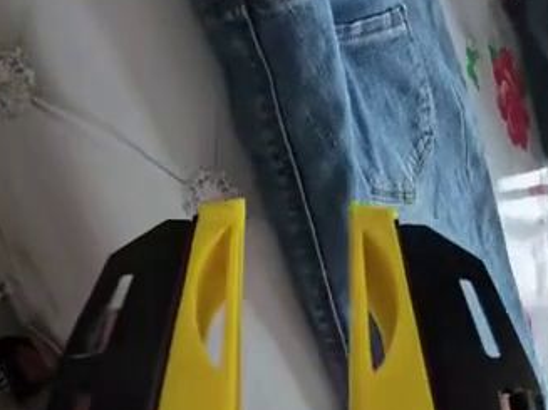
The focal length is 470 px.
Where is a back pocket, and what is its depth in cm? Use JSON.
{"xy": [391, 101], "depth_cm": 38.2}
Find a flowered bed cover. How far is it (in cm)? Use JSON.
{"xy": [67, 77], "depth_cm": 21.2}
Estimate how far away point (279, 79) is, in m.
0.23
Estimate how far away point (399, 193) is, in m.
0.38
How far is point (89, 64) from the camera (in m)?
0.22
